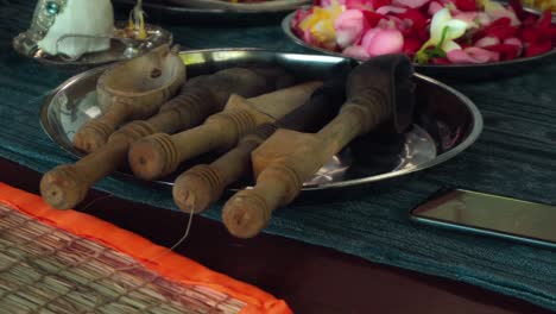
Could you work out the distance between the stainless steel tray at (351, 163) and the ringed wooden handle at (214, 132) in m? 0.122 metres
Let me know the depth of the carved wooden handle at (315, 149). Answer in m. 0.843 metres
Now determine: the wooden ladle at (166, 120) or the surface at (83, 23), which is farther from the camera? the surface at (83, 23)
